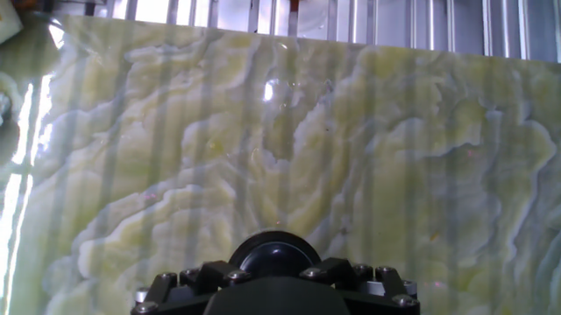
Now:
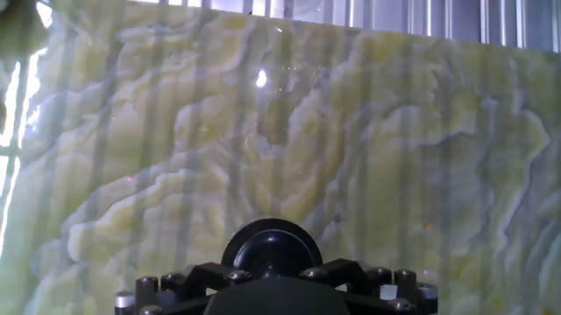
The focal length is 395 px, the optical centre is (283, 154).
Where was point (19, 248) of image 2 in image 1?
[31, 265]
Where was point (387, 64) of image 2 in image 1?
[390, 77]
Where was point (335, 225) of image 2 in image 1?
[341, 238]
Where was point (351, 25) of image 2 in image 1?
[355, 41]
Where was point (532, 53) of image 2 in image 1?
[536, 65]
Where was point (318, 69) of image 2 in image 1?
[322, 84]
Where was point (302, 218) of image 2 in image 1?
[308, 231]
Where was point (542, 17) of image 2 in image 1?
[544, 27]
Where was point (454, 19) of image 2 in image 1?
[456, 32]
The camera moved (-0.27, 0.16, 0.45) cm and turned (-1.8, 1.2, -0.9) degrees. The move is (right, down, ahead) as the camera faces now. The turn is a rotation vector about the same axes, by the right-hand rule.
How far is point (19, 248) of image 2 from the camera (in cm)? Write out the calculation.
Match in image 1: (31, 265)
Lens distortion: small
With the camera's turn undone = (31, 265) rotated by (1.8, -1.2, 0.9) degrees = (20, 249)
Parallax in x = 20 - 19 = 1 px, too small to triangulate
Estimated depth ≈ 33.7 cm
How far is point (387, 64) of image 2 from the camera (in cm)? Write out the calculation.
Match in image 1: (390, 77)
Lens distortion: small
With the camera's turn undone = (390, 77) rotated by (1.8, -1.2, 0.9) degrees = (383, 66)
Parallax in x = 383 - 387 = -4 px, too small to triangulate
Estimated depth ≈ 39.2 cm
